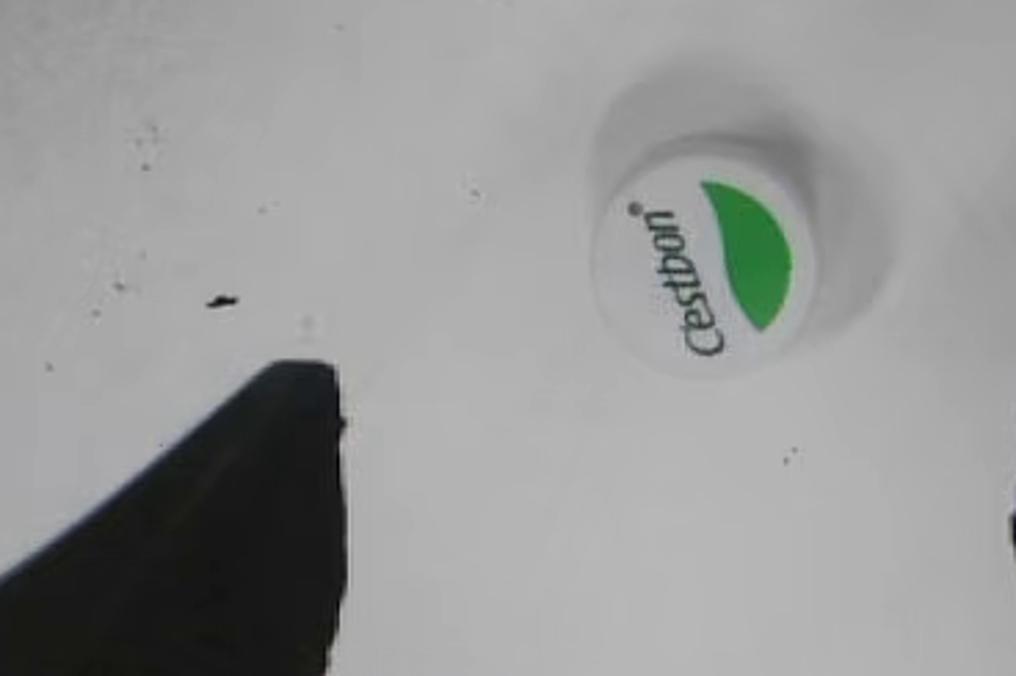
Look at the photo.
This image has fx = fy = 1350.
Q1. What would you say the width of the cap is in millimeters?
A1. Best guess: 29 mm.

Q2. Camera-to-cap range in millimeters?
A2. Roughly 176 mm.

